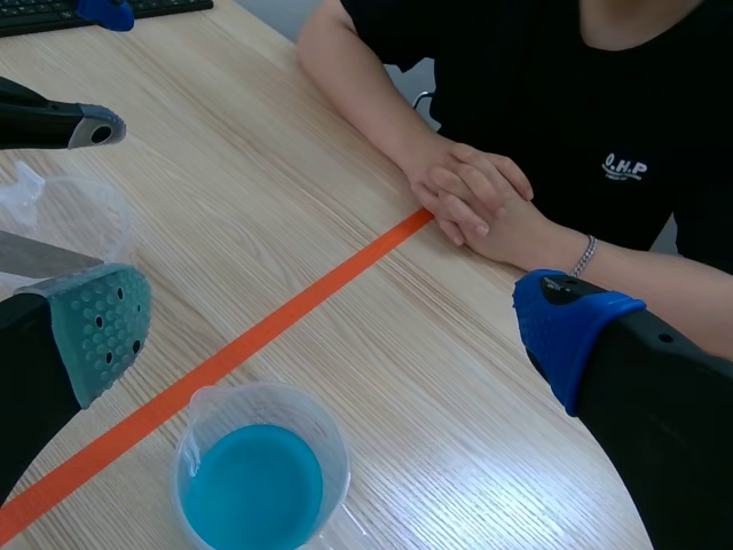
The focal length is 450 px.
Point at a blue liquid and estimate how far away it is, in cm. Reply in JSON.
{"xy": [253, 497], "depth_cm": 29.0}
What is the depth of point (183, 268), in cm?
39.9
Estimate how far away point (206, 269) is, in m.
0.404
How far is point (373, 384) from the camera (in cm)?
37.5
